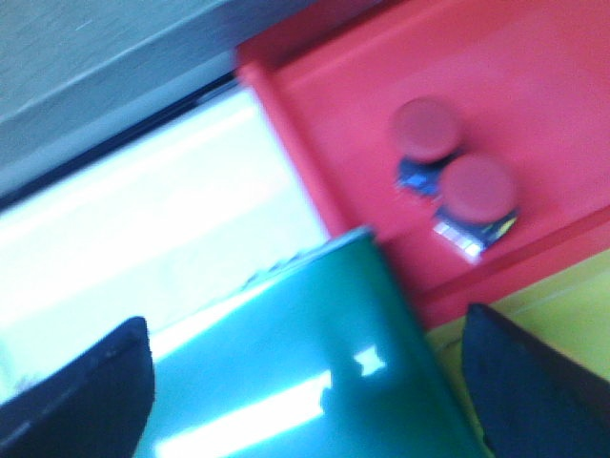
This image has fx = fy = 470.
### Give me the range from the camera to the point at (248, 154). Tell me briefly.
Its depth is about 36.6 centimetres.

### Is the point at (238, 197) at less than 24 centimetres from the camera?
No

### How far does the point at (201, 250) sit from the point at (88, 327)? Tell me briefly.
I'd say 10.4 centimetres.

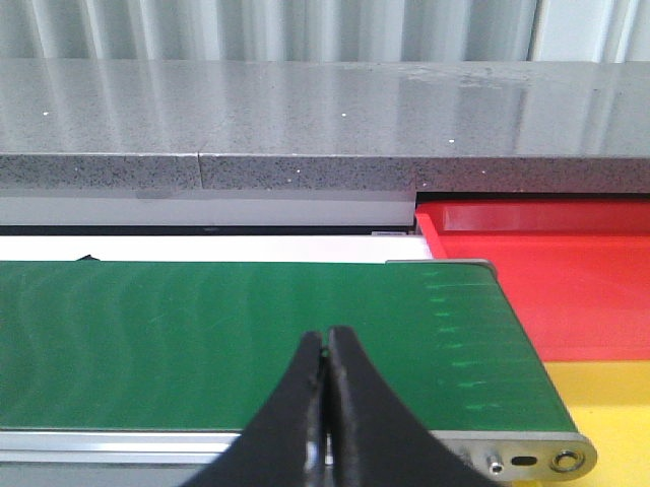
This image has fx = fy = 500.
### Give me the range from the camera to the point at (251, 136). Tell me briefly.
Its depth is about 55.3 centimetres.

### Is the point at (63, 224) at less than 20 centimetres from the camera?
No

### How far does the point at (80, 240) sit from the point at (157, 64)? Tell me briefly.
I'd say 52.3 centimetres.

